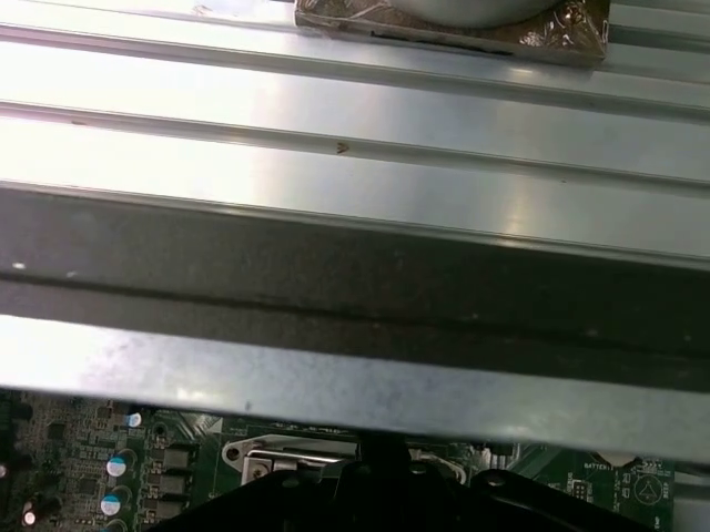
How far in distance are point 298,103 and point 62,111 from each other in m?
0.119

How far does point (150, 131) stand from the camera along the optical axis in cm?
22.1

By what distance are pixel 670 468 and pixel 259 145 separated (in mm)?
241

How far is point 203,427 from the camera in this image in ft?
0.605

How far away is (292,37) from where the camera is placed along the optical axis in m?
0.226

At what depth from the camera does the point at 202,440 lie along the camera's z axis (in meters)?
0.184

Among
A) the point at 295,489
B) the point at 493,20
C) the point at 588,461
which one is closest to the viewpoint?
the point at 295,489

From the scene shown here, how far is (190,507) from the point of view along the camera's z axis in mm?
182

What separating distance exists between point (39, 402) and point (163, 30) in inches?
7.36

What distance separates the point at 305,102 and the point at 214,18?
0.213ft

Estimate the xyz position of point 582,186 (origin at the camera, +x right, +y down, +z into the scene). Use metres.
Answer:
(0.120, -0.044, 0.227)

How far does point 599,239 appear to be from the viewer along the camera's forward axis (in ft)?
0.731

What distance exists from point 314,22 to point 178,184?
10.7 centimetres

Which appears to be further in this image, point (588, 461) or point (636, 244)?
point (636, 244)

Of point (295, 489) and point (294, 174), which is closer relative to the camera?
point (295, 489)

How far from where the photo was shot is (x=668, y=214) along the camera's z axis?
0.743 feet

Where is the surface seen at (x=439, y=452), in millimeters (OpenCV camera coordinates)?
(37, 78, 187)

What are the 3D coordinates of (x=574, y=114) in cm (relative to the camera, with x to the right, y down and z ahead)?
(11.6, -8.2, 22.9)

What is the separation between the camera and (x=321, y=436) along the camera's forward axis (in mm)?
185

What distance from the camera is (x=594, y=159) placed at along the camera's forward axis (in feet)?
0.746

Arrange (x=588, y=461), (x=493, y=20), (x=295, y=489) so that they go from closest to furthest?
1. (x=295, y=489)
2. (x=588, y=461)
3. (x=493, y=20)

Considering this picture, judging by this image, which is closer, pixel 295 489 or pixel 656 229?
pixel 295 489

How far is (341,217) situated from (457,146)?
71 millimetres
